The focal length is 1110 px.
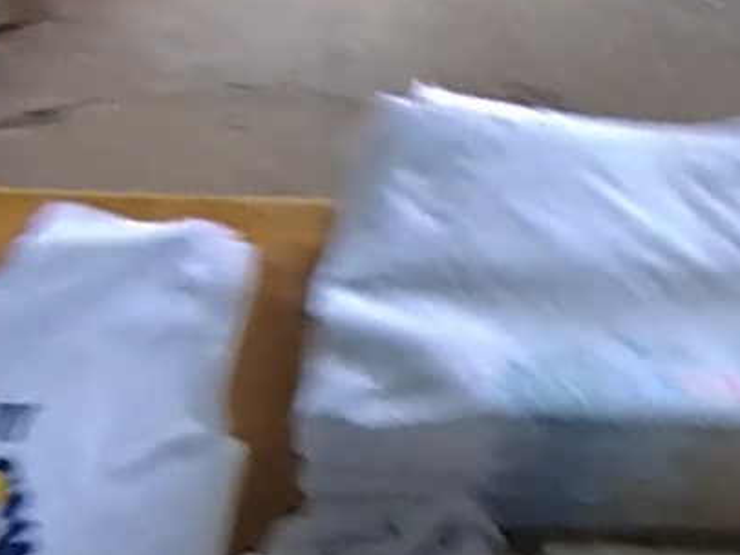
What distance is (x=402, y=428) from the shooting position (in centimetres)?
77.3

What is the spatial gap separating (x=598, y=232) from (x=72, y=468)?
1.407 feet

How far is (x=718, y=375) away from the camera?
2.574 feet

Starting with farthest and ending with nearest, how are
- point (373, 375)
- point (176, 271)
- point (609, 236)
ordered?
point (176, 271) → point (609, 236) → point (373, 375)

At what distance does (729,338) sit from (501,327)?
175 mm

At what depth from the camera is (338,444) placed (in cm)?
78.6

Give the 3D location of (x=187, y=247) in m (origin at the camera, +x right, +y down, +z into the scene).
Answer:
(-0.151, -0.028, 0.998)

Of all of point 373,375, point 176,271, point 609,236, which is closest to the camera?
point 373,375

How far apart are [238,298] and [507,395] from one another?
0.294 metres

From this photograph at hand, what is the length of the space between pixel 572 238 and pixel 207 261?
0.319 m

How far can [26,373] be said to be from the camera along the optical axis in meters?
0.916

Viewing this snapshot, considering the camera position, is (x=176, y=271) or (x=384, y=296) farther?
(x=176, y=271)

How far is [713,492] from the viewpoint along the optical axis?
30.19 inches

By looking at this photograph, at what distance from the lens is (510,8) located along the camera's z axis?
8.378 ft

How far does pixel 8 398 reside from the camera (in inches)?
35.66

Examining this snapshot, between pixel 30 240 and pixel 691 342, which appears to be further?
pixel 30 240

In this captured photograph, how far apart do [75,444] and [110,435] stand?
0.025 m

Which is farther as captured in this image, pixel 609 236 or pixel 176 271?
pixel 176 271

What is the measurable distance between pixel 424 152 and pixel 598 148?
15.4 cm

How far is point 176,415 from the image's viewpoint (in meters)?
0.883

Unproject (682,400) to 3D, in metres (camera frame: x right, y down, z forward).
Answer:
(0.223, 0.088, 0.772)

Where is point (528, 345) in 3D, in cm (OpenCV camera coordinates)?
(11.5, 4.9, 79.3)

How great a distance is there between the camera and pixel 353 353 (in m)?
0.789
